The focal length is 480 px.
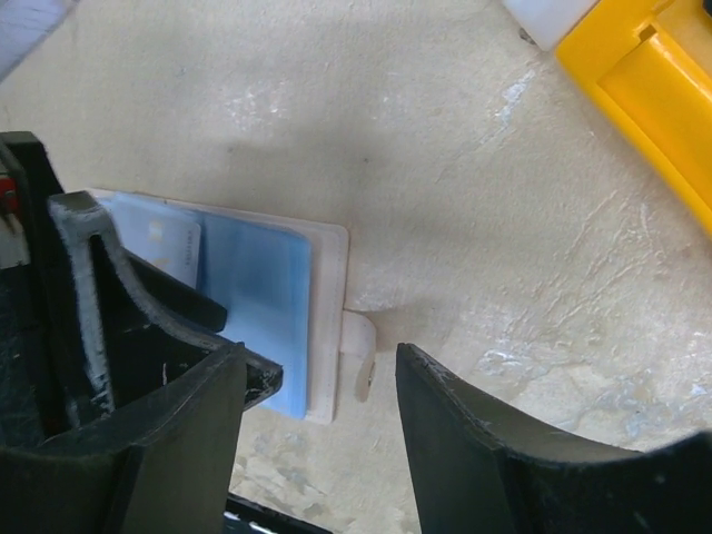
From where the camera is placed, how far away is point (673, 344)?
0.615 ft

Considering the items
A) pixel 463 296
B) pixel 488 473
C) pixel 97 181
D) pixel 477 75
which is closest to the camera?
pixel 488 473

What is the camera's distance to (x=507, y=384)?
0.213 meters

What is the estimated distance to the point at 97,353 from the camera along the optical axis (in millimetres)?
124

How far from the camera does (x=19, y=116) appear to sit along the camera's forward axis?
26.9 cm

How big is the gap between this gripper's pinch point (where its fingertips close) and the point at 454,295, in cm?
8.4

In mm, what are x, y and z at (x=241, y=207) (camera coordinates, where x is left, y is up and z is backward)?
(56, 29, -234)

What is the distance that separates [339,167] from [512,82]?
0.076m

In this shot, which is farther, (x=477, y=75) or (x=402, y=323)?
(x=402, y=323)

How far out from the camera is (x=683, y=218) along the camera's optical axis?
0.579 feet

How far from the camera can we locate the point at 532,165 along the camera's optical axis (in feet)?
0.618

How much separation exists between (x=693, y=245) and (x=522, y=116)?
0.248ft

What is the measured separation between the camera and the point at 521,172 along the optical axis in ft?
0.623

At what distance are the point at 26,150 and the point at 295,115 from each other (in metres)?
0.106

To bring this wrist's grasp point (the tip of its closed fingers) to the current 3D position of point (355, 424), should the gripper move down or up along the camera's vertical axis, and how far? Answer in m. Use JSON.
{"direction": "down", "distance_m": 0.052}

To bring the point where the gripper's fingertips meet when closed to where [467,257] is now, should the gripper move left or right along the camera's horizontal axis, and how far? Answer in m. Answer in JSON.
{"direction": "right", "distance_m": 0.058}

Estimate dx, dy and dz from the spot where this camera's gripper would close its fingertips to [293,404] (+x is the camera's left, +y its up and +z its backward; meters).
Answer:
(0.021, -0.043, -0.100)

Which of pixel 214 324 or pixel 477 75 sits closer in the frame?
pixel 477 75

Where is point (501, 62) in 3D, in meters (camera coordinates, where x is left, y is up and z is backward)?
(-0.053, 0.076, -0.183)

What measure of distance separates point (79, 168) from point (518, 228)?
234mm

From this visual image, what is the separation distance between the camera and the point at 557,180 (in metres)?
0.187

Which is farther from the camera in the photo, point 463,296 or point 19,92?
point 19,92

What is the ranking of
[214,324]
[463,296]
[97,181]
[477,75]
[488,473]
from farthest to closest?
[97,181]
[214,324]
[463,296]
[477,75]
[488,473]

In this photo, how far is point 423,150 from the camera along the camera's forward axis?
0.200 m

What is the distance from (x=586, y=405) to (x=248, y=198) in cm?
17.5

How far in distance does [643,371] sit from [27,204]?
0.731 feet

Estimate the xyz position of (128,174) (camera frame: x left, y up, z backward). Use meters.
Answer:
(0.123, 0.050, -0.253)
